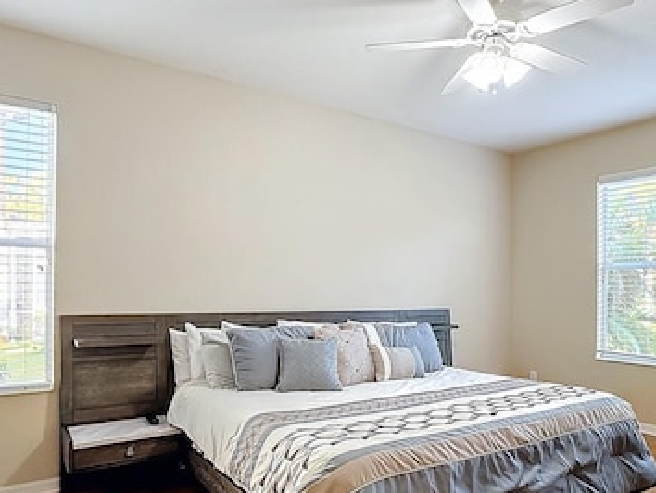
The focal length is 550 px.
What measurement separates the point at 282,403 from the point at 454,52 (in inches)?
91.4

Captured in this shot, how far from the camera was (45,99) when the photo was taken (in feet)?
11.5

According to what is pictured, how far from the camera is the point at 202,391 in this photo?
127 inches

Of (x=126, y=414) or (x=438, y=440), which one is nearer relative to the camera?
(x=438, y=440)

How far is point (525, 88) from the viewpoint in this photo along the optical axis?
393cm

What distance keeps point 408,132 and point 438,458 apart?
3.53m

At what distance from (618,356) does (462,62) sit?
298 centimetres

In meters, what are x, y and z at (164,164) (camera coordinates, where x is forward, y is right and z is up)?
(3.82, -1.07, 0.53)

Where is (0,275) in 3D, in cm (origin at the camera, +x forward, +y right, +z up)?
(334, -185, -18)

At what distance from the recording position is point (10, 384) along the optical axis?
330cm

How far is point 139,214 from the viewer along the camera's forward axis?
372cm

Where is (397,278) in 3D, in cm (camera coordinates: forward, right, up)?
(486, 64, -30)

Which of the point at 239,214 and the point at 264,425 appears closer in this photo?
the point at 264,425

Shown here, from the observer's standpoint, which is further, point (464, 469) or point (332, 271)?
point (332, 271)

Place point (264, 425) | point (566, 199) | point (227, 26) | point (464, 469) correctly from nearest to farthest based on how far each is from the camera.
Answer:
point (464, 469) → point (264, 425) → point (227, 26) → point (566, 199)

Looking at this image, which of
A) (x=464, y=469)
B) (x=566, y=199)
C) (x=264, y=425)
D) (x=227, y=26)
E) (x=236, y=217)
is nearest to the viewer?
(x=464, y=469)

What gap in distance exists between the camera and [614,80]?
371cm

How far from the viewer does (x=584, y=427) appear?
252 centimetres

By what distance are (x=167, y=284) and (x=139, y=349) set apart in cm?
46

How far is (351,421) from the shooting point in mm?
2452

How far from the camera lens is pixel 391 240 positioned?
4.85 metres

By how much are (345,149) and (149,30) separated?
1778mm

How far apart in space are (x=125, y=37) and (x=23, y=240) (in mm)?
1330
